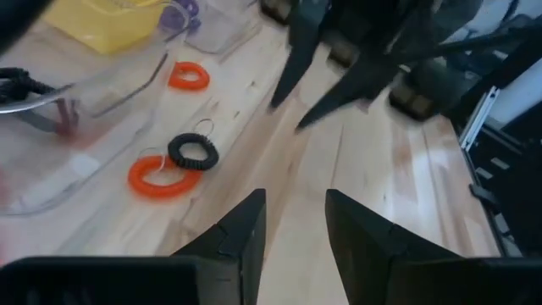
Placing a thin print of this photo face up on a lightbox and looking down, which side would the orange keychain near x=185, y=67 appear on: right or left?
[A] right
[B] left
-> [B] left
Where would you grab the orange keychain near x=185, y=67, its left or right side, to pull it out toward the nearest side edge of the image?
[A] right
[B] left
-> [B] left
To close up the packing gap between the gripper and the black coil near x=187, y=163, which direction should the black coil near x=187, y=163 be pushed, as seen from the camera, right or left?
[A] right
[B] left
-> [A] right
